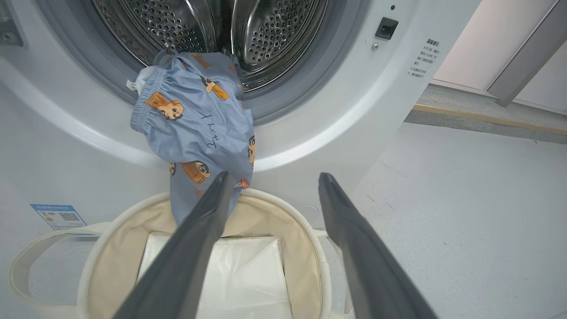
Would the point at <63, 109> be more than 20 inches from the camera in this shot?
no

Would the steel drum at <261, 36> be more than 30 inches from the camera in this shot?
no

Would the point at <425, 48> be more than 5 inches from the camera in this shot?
yes

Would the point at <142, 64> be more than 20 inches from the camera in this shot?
no

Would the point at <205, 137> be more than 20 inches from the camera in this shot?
no

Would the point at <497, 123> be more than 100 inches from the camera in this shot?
no

